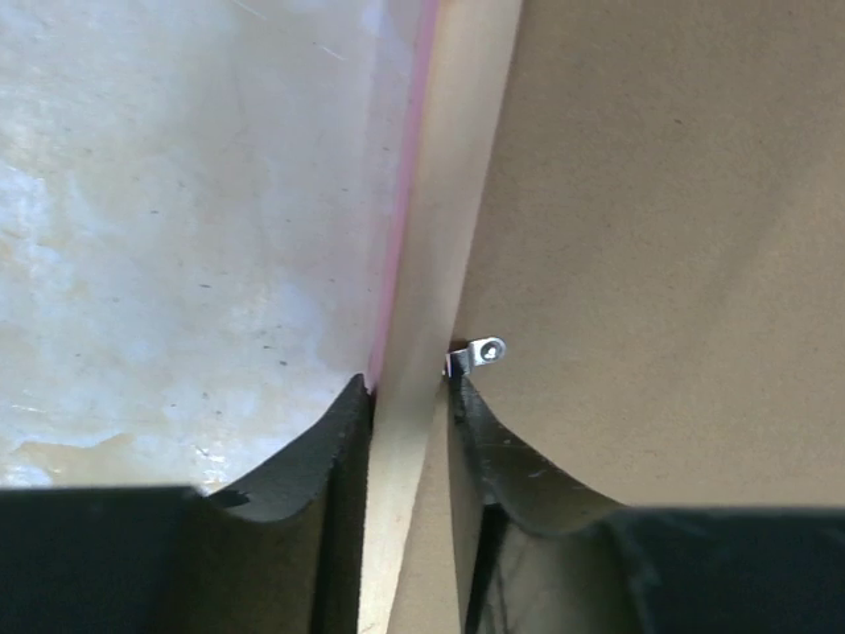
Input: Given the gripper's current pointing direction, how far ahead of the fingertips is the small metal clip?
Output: 1 cm
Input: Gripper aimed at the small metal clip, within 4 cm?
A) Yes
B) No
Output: A) Yes
